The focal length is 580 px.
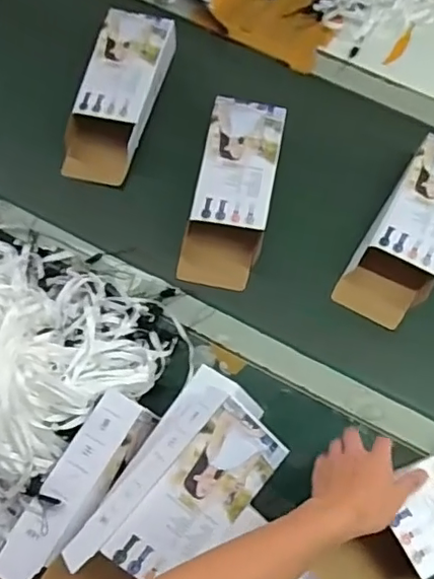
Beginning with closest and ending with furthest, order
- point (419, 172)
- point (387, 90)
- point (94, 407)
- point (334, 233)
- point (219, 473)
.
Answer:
1. point (219, 473)
2. point (94, 407)
3. point (419, 172)
4. point (387, 90)
5. point (334, 233)

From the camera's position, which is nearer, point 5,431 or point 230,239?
point 5,431

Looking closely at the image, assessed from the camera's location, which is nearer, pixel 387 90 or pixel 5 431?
pixel 5 431

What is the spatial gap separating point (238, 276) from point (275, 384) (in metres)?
0.167

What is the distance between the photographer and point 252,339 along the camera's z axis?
73.1 cm

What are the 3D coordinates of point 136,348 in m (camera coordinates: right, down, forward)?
(-0.095, 0.070, 0.683)

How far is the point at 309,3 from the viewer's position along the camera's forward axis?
933 millimetres

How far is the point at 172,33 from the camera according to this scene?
887mm

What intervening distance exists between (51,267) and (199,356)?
0.229 meters

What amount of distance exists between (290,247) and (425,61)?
0.342 metres

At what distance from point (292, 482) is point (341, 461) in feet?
0.473

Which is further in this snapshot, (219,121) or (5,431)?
(219,121)

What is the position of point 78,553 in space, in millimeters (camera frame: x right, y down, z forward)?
(-131, 249, 525)

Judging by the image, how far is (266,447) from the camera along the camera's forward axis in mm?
572

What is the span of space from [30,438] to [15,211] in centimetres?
34.7

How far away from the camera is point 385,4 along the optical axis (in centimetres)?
90.8

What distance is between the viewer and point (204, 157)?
78.5 centimetres

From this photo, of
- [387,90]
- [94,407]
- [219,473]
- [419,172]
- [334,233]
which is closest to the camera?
[219,473]

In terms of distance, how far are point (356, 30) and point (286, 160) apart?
0.678 feet

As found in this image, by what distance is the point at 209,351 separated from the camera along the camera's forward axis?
0.730 metres

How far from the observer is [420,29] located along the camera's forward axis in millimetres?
924

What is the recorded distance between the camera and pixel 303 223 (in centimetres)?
99.1

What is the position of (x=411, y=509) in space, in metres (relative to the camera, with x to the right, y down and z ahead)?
(0.189, 0.213, 0.538)
